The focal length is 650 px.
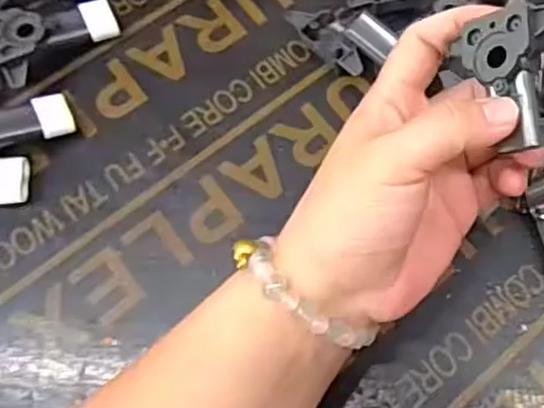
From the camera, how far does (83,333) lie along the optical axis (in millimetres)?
385

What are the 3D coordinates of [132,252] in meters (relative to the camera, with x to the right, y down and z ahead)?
(-0.069, 0.025, 0.391)

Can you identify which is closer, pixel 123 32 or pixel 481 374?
pixel 481 374

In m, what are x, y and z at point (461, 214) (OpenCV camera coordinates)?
(0.090, 0.005, 0.302)

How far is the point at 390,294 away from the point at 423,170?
0.059 m

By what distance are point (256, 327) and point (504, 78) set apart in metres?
0.140

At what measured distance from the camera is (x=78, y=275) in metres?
0.395

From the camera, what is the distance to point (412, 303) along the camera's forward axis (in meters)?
0.285

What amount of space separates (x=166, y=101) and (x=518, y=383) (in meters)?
0.258

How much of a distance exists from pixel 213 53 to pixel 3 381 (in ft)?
0.672

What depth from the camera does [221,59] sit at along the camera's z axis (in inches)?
16.49

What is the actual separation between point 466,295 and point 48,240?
0.229 metres

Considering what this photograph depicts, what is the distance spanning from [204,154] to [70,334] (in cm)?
11.4

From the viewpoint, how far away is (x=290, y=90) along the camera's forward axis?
40.4 cm

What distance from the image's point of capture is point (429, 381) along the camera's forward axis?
0.336 m

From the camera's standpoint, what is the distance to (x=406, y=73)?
11.22 inches

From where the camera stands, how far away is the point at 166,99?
1.365 ft

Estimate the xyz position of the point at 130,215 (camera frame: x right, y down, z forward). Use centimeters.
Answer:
(-7.2, 0.5, 39.9)

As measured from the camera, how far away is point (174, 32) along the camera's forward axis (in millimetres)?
431
